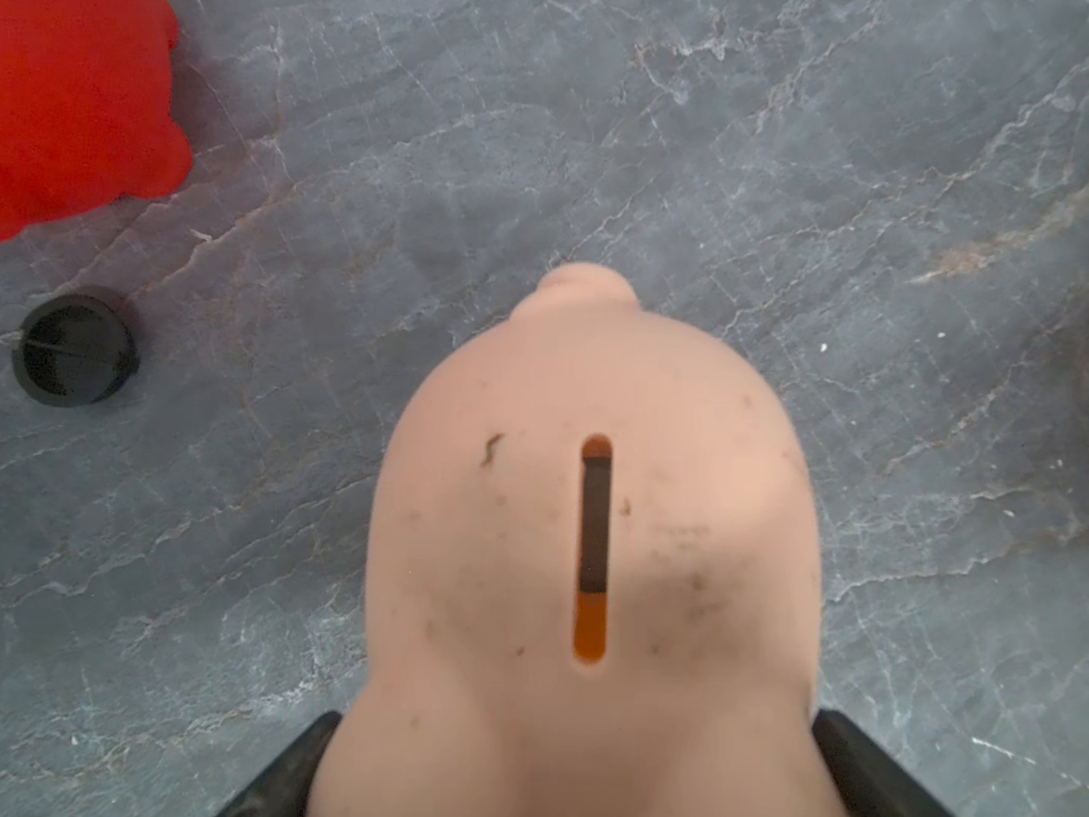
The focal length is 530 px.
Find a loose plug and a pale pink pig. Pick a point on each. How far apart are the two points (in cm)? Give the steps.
Loose plug: at (76, 348), depth ~ 17.6 cm
Pale pink pig: at (589, 525), depth ~ 8.2 cm
Offset across the image ~ 17.4 cm
Depth offset = 17.6 - 8.2 = 9.4 cm
Total distance = sqrt(offset across the image**2 + depth offset**2) = sqrt(17.4**2 + 9.4**2) = 19.8 cm
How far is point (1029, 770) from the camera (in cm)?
18.4
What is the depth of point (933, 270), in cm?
20.4
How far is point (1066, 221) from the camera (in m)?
0.210
